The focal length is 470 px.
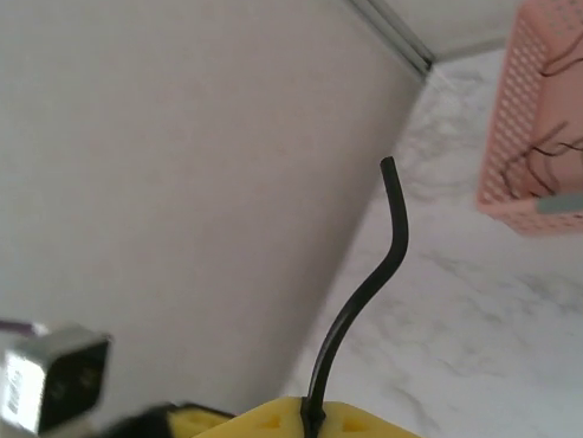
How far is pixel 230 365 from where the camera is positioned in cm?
69.9

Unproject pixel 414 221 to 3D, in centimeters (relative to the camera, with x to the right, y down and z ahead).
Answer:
(17.0, 0.4, 64.1)

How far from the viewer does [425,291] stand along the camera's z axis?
567 mm

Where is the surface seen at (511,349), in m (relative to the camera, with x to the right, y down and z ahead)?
(0.218, 0.129, 0.447)

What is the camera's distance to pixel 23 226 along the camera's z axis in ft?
1.784

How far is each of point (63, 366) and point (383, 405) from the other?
416 mm

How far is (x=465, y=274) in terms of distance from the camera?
53.4 cm

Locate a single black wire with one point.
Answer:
(362, 289)

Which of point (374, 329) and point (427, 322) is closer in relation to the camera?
point (427, 322)

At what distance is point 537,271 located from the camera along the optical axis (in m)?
0.465

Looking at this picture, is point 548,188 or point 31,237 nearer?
point 548,188

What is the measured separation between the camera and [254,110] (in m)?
0.693

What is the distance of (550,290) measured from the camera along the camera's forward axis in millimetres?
445

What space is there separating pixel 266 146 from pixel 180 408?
1.582 feet

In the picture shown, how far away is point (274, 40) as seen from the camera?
702 mm

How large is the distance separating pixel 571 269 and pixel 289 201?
0.410 m

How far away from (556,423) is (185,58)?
59.1 centimetres
